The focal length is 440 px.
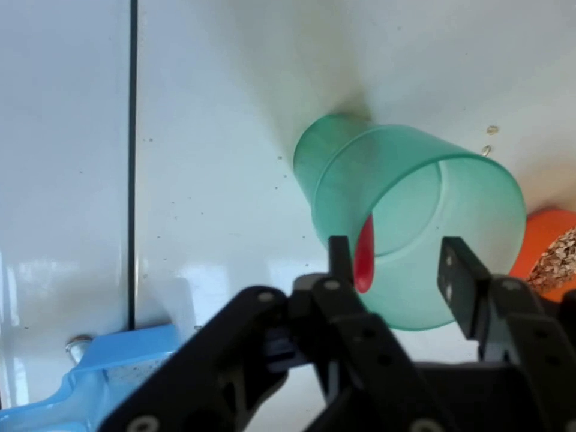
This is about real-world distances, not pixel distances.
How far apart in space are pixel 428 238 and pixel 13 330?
28.1 centimetres

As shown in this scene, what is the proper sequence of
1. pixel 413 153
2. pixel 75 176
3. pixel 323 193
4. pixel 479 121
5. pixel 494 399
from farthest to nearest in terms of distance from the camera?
pixel 479 121 → pixel 75 176 → pixel 323 193 → pixel 413 153 → pixel 494 399

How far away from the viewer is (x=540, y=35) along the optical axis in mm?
318

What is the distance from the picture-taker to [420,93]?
0.31 m

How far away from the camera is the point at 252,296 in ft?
0.39

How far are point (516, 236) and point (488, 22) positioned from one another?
0.18 m

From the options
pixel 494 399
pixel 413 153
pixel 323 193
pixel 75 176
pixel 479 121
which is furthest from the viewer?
pixel 479 121

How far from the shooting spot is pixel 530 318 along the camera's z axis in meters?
0.10

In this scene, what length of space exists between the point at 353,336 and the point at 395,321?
11.8 centimetres

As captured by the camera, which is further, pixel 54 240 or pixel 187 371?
pixel 54 240

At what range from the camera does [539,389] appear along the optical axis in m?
0.08

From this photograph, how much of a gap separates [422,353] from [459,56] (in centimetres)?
27.8

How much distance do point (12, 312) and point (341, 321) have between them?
0.933ft

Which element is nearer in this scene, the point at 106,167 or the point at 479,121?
the point at 106,167

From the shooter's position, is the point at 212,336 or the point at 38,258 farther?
the point at 38,258

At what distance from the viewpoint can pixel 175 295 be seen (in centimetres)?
32.9

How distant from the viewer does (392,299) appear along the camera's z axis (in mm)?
224

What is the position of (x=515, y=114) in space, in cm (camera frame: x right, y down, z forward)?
(18.1, -8.0, 34.0)

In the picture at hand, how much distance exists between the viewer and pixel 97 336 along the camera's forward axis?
32.6 cm

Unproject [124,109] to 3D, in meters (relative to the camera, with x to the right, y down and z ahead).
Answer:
(-0.096, -0.063, 0.268)

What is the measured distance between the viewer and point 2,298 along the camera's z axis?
29.8 centimetres

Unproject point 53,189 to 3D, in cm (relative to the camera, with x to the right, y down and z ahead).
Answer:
(-14.2, -1.6, 27.7)

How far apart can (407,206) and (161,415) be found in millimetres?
207
